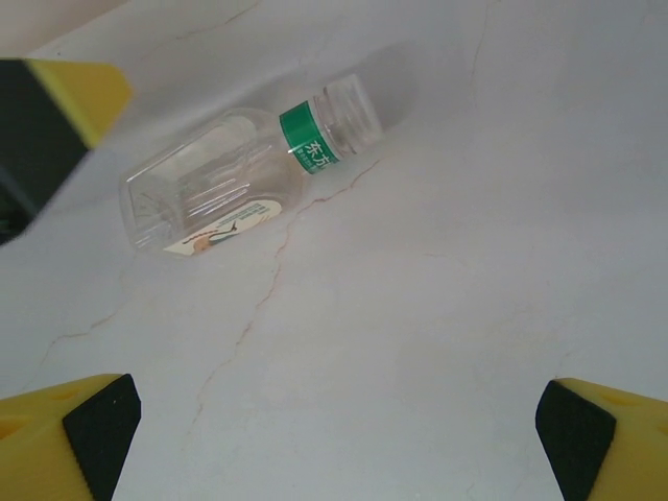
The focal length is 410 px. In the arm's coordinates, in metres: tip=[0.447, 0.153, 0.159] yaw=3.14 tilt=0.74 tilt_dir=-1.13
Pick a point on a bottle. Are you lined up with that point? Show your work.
Bottle: at (235, 174)
Where the gripper would land if lowered straight down: (431, 357)
Gap right in the picture: about -0.098 m
Gap up in the picture: about 0.100 m
Picture right, in the arm's axes = (cos(yaw), sin(yaw)) = (cos(3.14), sin(3.14)) = (-1.000, 0.002)
Picture up, in the arm's axes = (-sin(yaw), cos(yaw)) = (-0.002, -1.000)
Move = gap right * picture right + gap up * picture up = -0.098 * (-1.000, 0.002) + 0.100 * (-0.002, -1.000) = (0.098, -0.100) m
Target = tip + move = (0.447, 0.153) + (0.098, -0.100) = (0.545, 0.053) m
Length of the move = sqrt(0.098^2 + (-0.100)^2) = 0.140 m
Lined up (within 0.02 m)? 0.140 >= 0.02, so no
